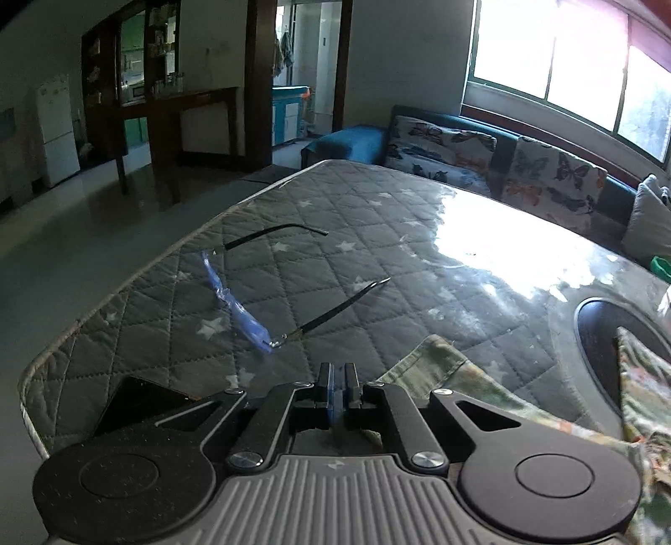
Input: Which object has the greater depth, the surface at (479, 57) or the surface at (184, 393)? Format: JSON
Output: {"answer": "surface at (479, 57)"}
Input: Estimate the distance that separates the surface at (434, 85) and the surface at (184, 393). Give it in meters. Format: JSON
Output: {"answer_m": 2.1}
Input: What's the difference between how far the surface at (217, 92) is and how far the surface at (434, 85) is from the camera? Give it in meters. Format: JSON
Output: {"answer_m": 0.4}
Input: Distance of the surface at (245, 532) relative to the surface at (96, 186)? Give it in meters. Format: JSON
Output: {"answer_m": 3.7}
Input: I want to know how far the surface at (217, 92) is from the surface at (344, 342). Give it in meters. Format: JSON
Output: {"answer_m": 2.6}
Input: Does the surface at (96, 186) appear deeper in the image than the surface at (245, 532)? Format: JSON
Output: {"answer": true}
